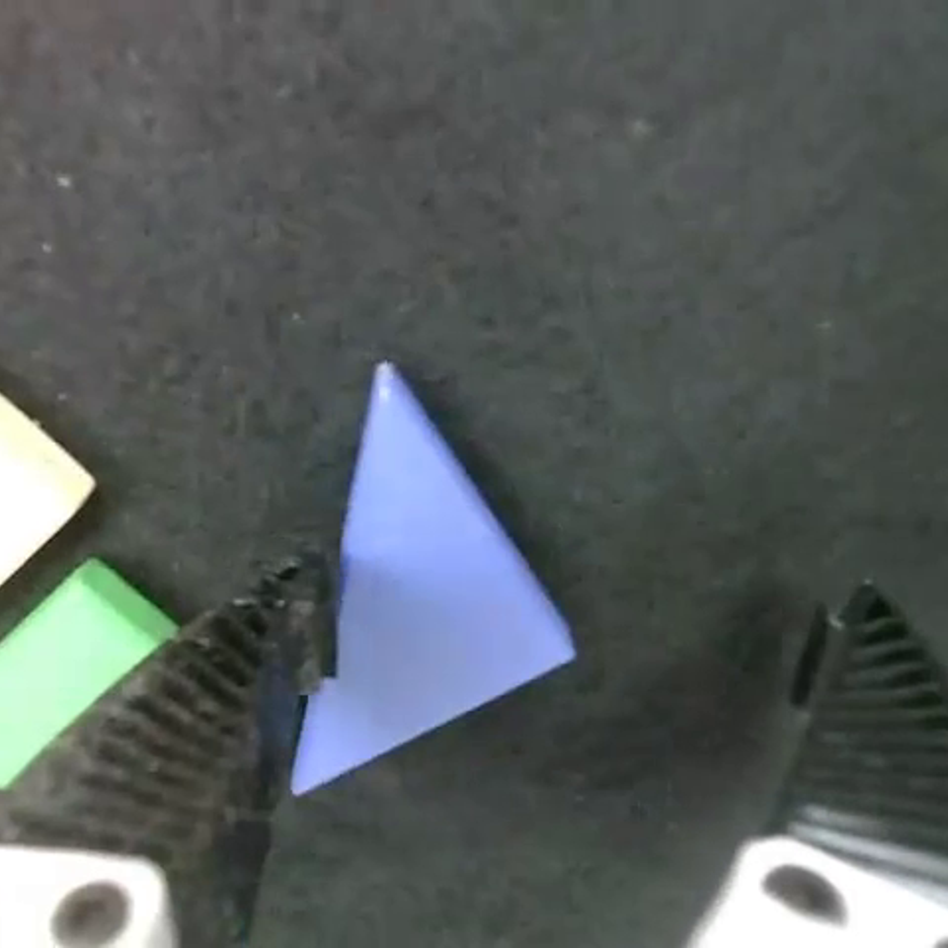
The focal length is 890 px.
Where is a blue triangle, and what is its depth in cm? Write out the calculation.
Pixel: (449, 623)
Opposite edges: (342, 578), (565, 625)
Size in the image = √((565 − 342)² + (625 − 578)²) = 228 px
True size ≈ 2.9 cm
Depth = focal length × true size / size in the image = 890 × 2.9 / 228 = 11.3 cm
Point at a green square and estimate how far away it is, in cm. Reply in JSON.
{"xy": [93, 631], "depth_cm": 12.0}
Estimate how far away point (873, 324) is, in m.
0.117
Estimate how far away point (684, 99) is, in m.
0.105
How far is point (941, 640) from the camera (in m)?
0.137
